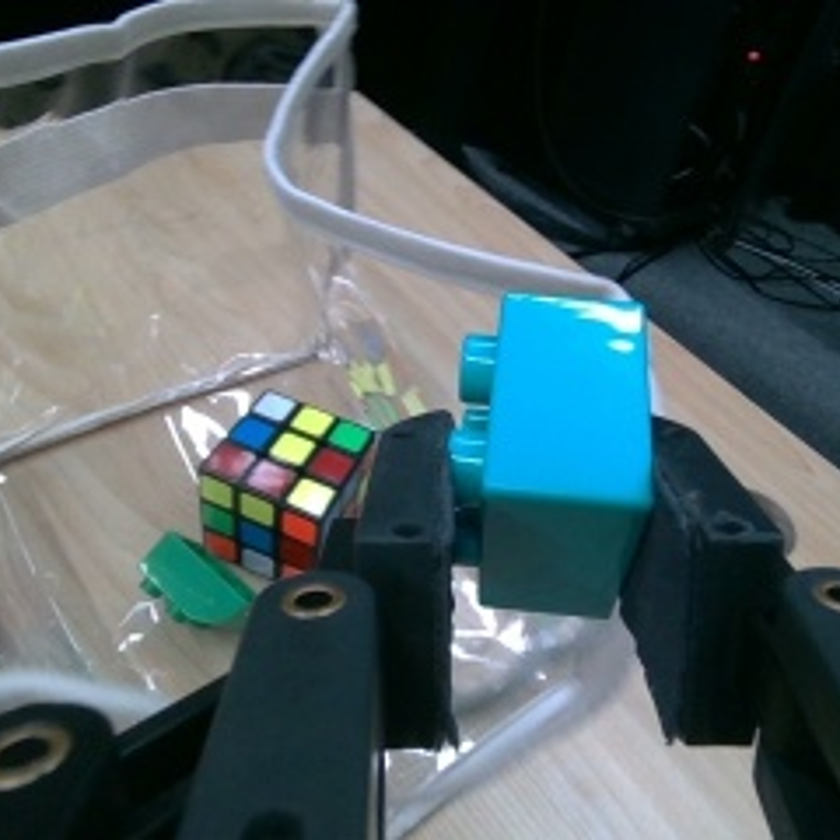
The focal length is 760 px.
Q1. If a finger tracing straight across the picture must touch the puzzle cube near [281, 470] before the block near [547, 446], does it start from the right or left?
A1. Left

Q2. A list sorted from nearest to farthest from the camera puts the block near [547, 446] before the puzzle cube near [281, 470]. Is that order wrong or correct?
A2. Correct

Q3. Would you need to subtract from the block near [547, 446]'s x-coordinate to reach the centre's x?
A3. Yes

